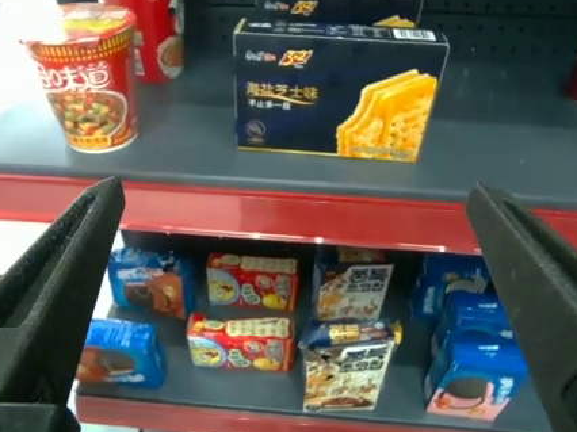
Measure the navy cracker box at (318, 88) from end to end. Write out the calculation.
True size ≈ 15.1 cm
Opposite edges: (236, 82), (433, 97)
Apparent size = √((433 − 236)² + (97 − 82)²) = 198 px
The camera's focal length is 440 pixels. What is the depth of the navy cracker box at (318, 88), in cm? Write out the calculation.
Depth = focal length × true size / apparent size = 440 × 15.1 / 198 = 33.6 cm
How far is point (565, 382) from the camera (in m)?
0.083
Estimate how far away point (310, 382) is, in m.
0.565
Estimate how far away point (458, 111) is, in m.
0.451
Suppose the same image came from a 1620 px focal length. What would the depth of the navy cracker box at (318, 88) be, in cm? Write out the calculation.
Depth = focal length × true size / apparent size = 1620 × 15.1 / 198 = 123.5 cm
